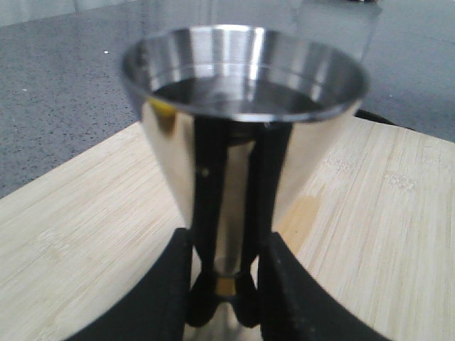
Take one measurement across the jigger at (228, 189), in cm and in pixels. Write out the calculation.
Real span ≈ 8.8 cm
Endpoints: (228, 25), (228, 302)
Span in pixels = 302 − 25 = 277 px
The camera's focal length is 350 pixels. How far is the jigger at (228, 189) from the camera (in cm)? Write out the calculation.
Distance = focal length × real span / span in pixels = 350 × 8.8 / 277 = 11.1 cm
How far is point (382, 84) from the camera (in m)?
0.44
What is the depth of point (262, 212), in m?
0.09
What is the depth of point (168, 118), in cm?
6.8
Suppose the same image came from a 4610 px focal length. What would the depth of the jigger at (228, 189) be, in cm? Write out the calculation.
Distance = focal length × real span / span in pixels = 4610 × 8.8 / 277 = 146.5 cm
